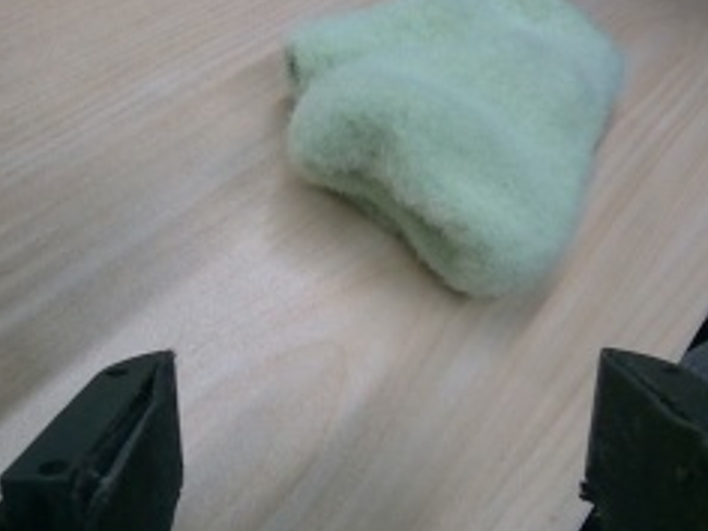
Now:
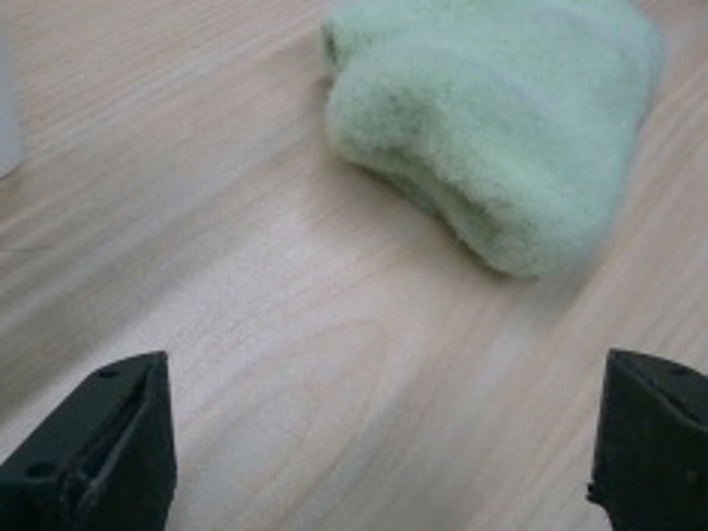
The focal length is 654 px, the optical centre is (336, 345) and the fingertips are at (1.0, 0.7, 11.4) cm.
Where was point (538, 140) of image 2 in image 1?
[494, 164]
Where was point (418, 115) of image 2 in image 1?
[376, 139]
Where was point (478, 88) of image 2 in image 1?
[434, 113]
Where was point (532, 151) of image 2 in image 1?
[488, 174]
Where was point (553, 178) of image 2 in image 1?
[509, 201]
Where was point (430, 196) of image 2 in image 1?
[391, 217]
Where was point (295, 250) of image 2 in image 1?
[257, 272]
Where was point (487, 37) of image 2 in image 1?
[446, 59]
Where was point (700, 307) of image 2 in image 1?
[657, 322]
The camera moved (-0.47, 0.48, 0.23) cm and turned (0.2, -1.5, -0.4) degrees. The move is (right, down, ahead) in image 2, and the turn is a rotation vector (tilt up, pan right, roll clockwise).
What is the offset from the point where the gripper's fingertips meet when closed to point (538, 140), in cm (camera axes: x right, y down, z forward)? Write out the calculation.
Match in image 1: (494, 164)
Lens distortion: small
Without the rotation = (494, 164) rotated by (-0.2, 1.5, 0.4) degrees = (513, 166)
Parallax in y = 166 - 140 = 26 px
Pixels from centre = 166 - 345 = -179 px
Depth = (focal length * move down - pixels from centre * move ahead) / parallax = (654 * 0.48 - (-179) * 0.23) / 26 = (313.92 - (-41.17)) / 26 = 355.09 / 26 = 13.7 cm
Right of the camera = (x - centre x) * depth / focal length = (538 - 336) * 13.7 / 654 = 4.2 cm
Down from the camera = (y - centre y) * depth / focal length = (140 - 345) * 13.7 / 654 = -4.3 cm
From the fingertips = (right, down, depth) - fingertips = (4.2, -4.3, 13.7) - (1.0, 0.7, 11.4) = (3.2, -5.0, 2.3) cm
Between the fingers? no
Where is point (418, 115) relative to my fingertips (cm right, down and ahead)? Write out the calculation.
Match in image 1: (376, 139)
Lens distortion: small
Without the rotation = (376, 139) rotated by (-0.2, 1.5, 0.4) degrees = (395, 141)
Parallax in y = 141 - 115 = 26 px
Pixels from centre = 141 - 345 = -204 px
Depth = (focal length * move down - pixels from centre * move ahead) / parallax = (654 * 0.48 - (-204) * 0.23) / 26 = (313.92 - (-46.92)) / 26 = 360.84 / 26 = 13.9 cm
Right of the camera = (x - centre x) * depth / focal length = (418 - 336) * 13.9 / 654 = 1.7 cm
Down from the camera = (y - centre y) * depth / focal length = (115 - 345) * 13.9 / 654 = -4.9 cm
From the fingertips = (right, down, depth) - fingertips = (1.7, -4.9, 13.9) - (1.0, 0.7, 11.4) = (0.7, -5.6, 2.5) cm
Between the fingers? no
